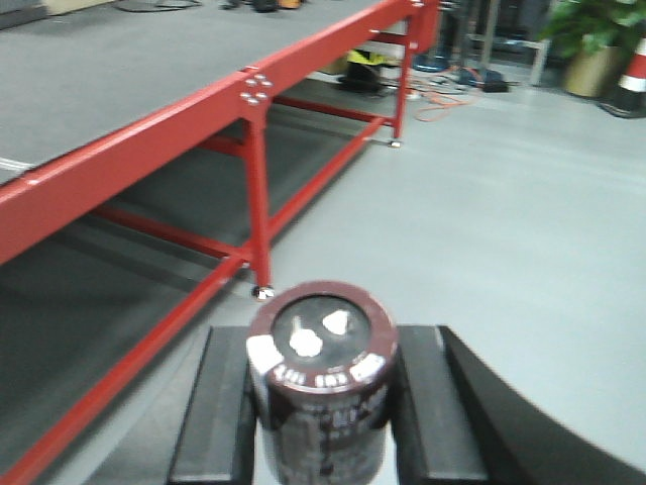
Query: point 609,128 further from lens than point 129,32
Write 1 for yes and 0 for no.
Result: 1
Query: distance from camera to point 452,230? (Unit: m)
Result: Estimated at 1.97 m.
Query: Does the camera see point 639,260 from a shorter distance than point 339,134? Write 1 for yes and 0 for no.
Result: 1
